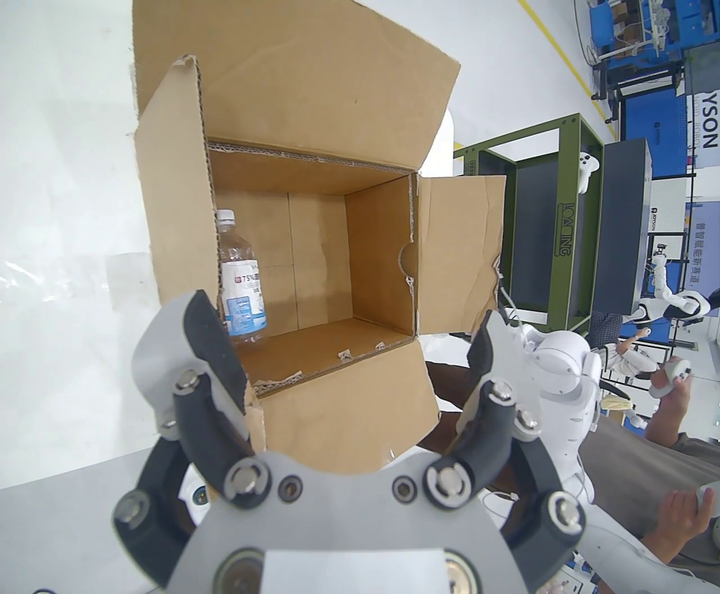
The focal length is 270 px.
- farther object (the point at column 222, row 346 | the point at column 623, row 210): the point at column 623, row 210
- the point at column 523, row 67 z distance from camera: 84.1 inches
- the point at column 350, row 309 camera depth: 18.8 inches
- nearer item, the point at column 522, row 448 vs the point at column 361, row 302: the point at column 522, row 448
